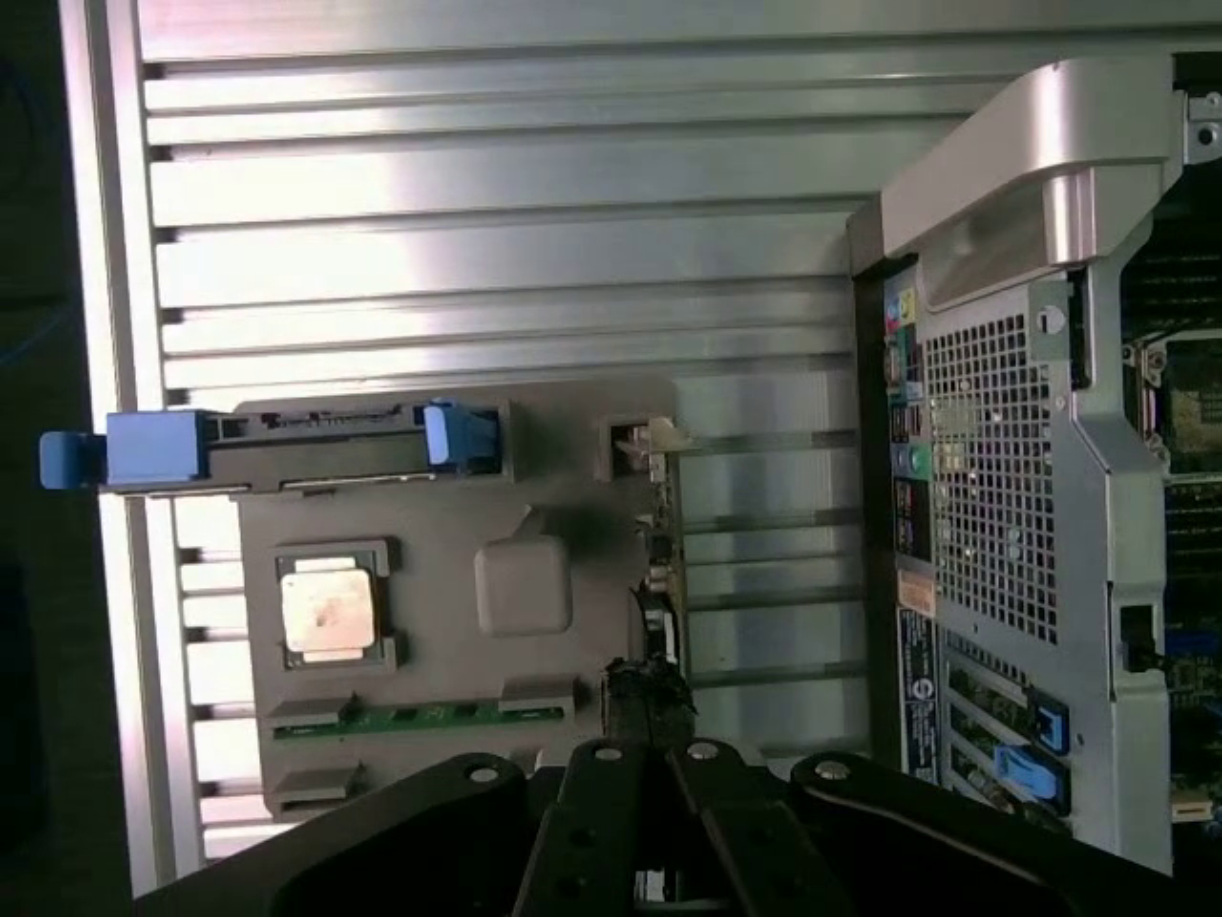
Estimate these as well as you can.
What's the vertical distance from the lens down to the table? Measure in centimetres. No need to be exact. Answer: Approximately 38 centimeters
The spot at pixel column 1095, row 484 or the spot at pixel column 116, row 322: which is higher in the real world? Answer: The spot at pixel column 1095, row 484
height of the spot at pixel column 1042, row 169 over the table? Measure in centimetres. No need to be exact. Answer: Approximately 16 centimeters
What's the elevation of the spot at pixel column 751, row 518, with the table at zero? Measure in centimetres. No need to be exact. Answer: Approximately 0 centimeters
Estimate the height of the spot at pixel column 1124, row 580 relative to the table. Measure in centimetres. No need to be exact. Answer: Approximately 17 centimeters
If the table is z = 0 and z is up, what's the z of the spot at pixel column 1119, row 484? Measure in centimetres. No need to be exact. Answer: Approximately 17 centimeters
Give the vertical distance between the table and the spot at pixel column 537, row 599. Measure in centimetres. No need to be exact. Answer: Approximately 15 centimeters
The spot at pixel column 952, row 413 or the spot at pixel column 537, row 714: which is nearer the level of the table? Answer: The spot at pixel column 537, row 714
